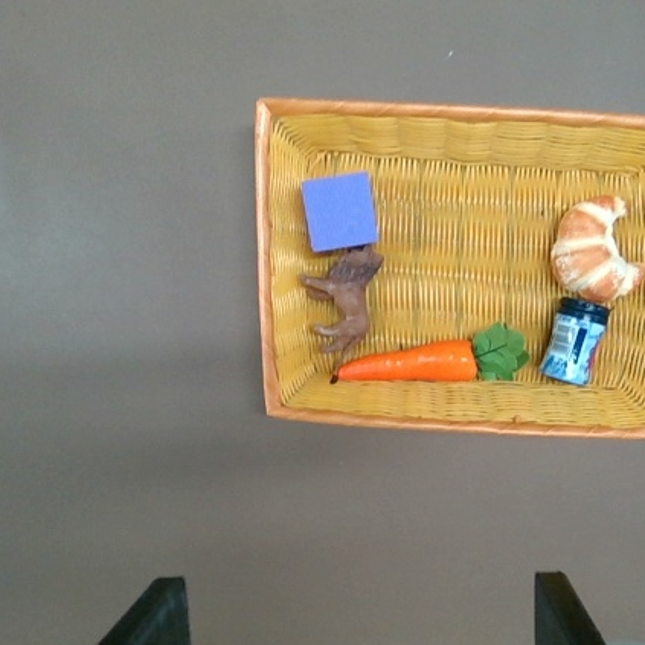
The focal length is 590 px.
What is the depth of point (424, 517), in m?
0.62
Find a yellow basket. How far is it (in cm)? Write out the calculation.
Position in the image: (476, 183)
Opposite edges: (468, 431), (483, 108)
Span in pixels = sqrt((483 - 468)**2 + (431 - 108)**2) = 323 px
Actual span ~ 28.3 cm
Depth = focal length * actual span / span in pixels = 590 * 28.3 / 323 = 51.7 cm
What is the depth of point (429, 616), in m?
0.64
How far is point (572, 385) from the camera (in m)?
0.59
